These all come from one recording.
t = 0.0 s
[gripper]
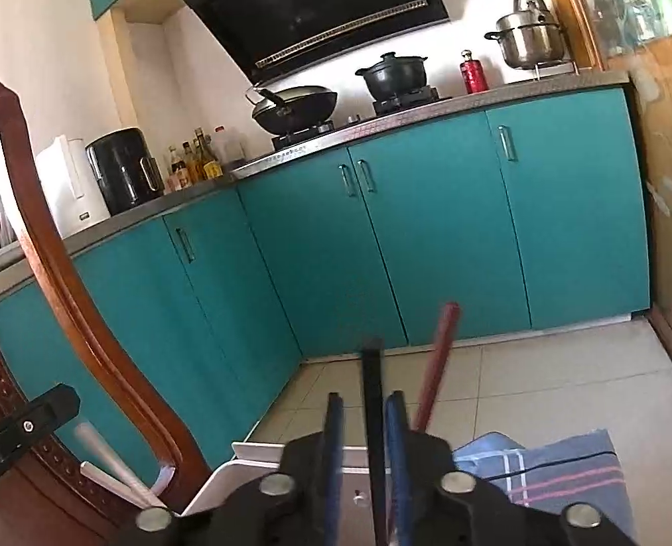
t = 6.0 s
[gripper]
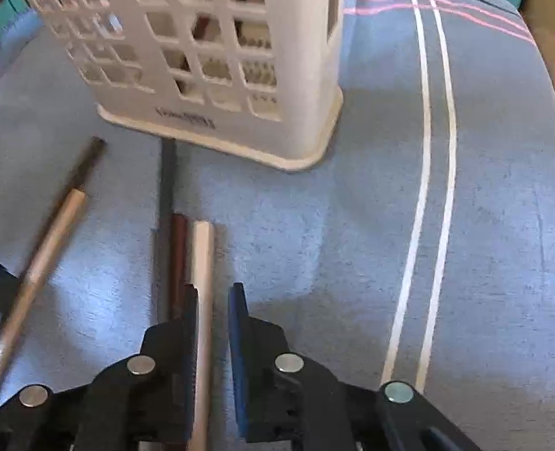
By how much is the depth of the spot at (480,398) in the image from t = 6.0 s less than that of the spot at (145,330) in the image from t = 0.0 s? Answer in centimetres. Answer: 80 centimetres.
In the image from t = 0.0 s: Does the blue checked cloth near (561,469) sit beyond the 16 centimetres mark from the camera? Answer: Yes.
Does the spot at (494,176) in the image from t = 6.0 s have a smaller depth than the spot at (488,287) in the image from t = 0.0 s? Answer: Yes.
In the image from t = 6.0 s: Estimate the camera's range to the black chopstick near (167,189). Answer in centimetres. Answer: 16 centimetres.
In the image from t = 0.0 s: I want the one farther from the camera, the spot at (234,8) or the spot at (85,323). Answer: The spot at (234,8).
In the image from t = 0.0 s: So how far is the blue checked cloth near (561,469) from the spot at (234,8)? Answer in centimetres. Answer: 170 centimetres.
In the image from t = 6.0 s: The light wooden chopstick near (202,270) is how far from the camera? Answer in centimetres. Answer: 14 centimetres.
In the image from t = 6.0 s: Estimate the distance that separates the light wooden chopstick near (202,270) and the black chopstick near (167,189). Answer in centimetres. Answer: 4 centimetres.
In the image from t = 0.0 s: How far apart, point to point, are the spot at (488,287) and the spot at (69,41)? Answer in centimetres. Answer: 188 centimetres.
